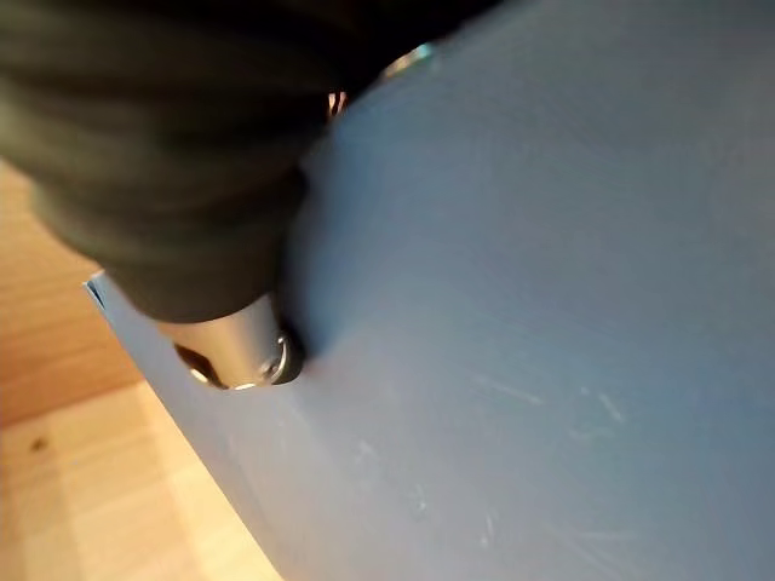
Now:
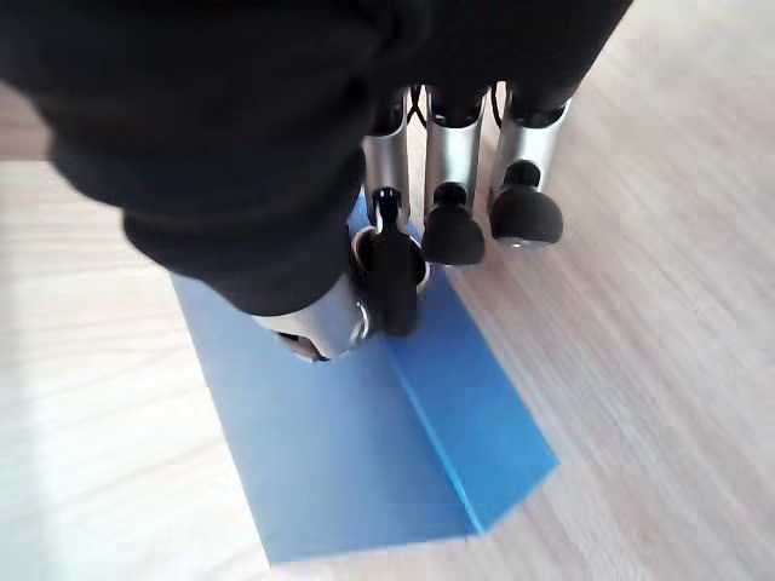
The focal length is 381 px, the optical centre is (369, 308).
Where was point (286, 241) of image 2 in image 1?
on the gripper
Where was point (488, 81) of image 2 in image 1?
moved
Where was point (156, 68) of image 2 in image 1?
on the gripper
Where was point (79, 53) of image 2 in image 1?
on the gripper
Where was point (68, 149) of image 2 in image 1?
on the gripper
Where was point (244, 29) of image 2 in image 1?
on the gripper
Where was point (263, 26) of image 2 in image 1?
on the gripper
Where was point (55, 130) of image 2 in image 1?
on the gripper
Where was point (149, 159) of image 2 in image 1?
on the gripper
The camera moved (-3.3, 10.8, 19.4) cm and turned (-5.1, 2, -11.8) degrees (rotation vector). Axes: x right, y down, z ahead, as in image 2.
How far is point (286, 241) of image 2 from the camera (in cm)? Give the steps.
In image 1: it moves with the camera, so can't triangulate
Depth by eye: about 6.2 cm
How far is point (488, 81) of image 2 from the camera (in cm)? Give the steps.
In image 1: it moved, so can't triangulate
Depth by eye: about 8.1 cm
